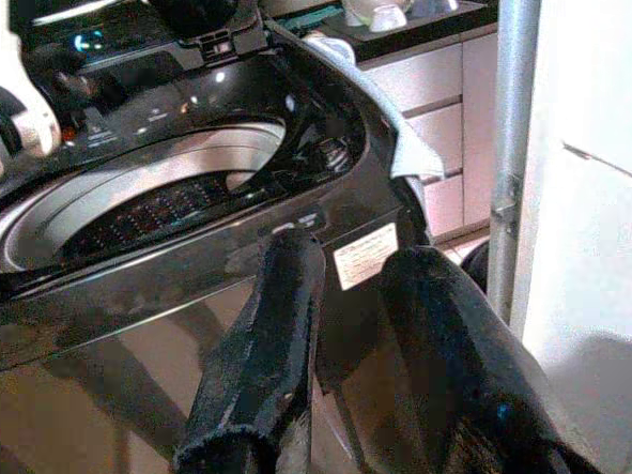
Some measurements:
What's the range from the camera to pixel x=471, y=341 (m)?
roughly 0.065 meters
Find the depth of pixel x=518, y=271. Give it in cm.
roughly 34.3 centimeters
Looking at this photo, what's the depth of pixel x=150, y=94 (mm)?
roughly 617 millimeters
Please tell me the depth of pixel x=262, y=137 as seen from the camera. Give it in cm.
roughly 64.4 centimeters
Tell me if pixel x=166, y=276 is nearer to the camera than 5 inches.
no
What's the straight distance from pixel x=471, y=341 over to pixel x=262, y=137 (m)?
roughly 0.611 meters
